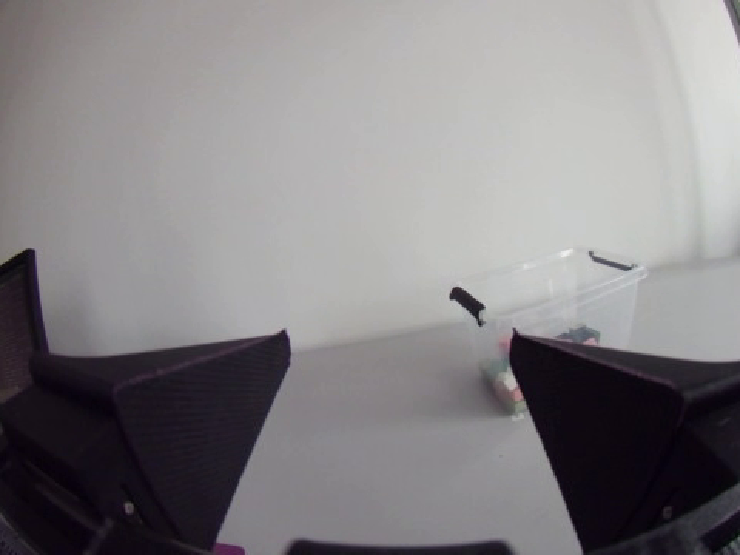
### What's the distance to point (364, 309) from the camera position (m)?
0.836 m

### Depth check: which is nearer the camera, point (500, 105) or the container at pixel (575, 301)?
The container at pixel (575, 301)

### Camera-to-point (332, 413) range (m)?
0.585 m

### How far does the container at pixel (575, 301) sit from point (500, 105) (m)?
0.522 m

